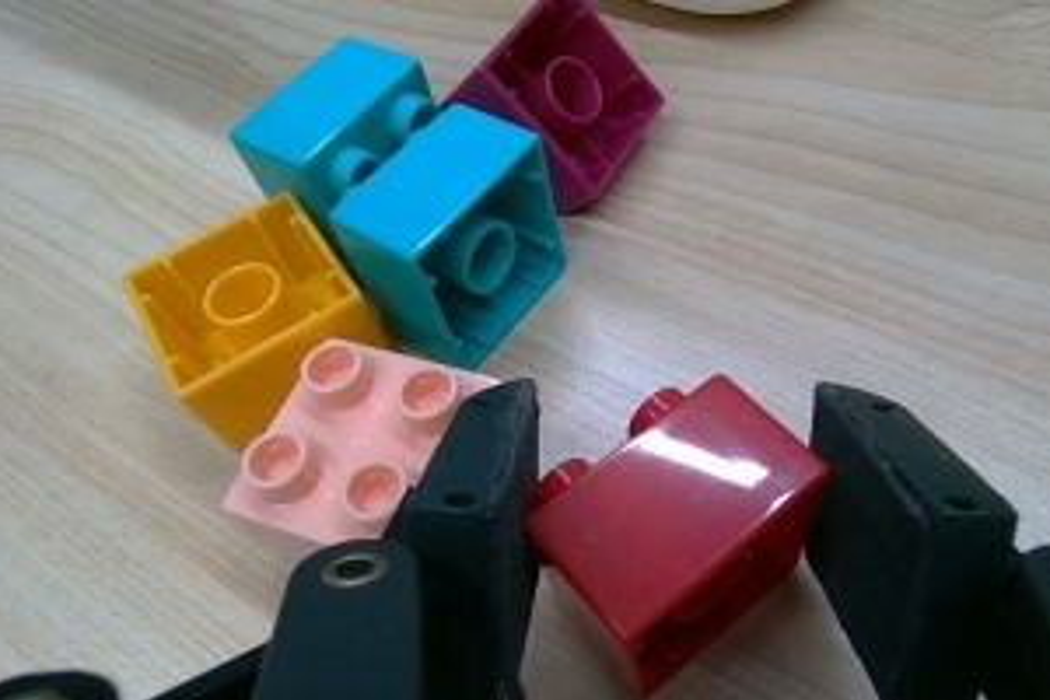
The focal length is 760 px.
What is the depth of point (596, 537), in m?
0.08
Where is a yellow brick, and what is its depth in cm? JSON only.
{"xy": [250, 323], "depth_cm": 12.2}
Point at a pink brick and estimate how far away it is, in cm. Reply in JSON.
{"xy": [355, 439], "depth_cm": 11.0}
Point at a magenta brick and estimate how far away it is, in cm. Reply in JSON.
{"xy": [565, 96], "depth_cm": 15.2}
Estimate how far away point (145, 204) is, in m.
0.17
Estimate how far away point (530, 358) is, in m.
0.14
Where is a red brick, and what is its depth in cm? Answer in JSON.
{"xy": [677, 526], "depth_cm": 8.3}
